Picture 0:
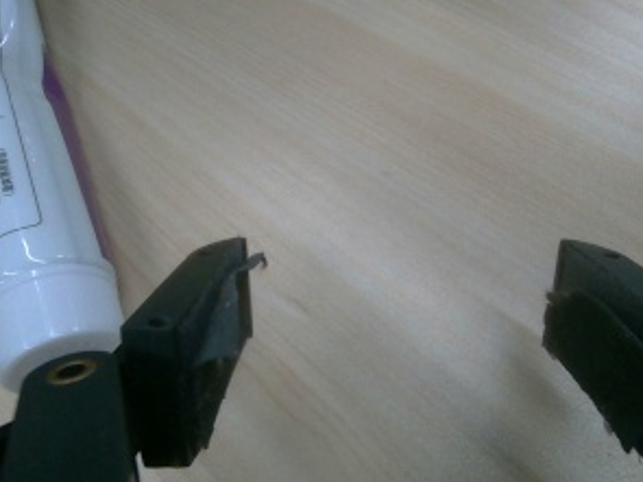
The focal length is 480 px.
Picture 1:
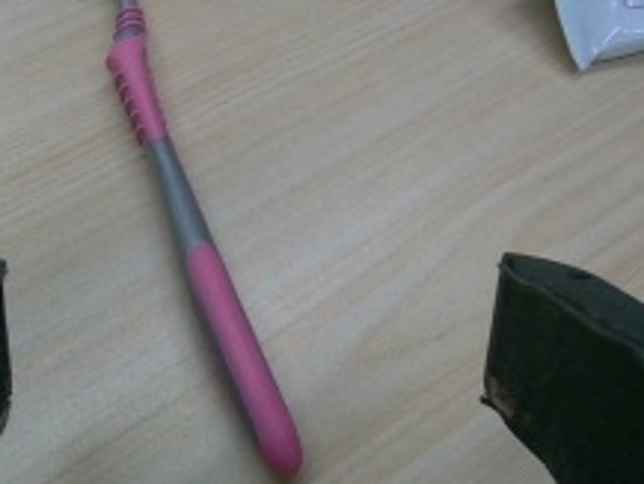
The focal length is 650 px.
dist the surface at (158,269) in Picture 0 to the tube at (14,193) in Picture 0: 0.041 m
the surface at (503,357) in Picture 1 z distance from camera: 0.099 m
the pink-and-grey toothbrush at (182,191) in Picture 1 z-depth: 0.147 m
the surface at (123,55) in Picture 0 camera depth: 0.191 m
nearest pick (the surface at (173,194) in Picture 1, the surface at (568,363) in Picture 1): The surface at (568,363) in Picture 1
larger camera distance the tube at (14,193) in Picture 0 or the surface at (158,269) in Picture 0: The surface at (158,269) in Picture 0
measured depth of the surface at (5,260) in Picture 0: 0.115 m
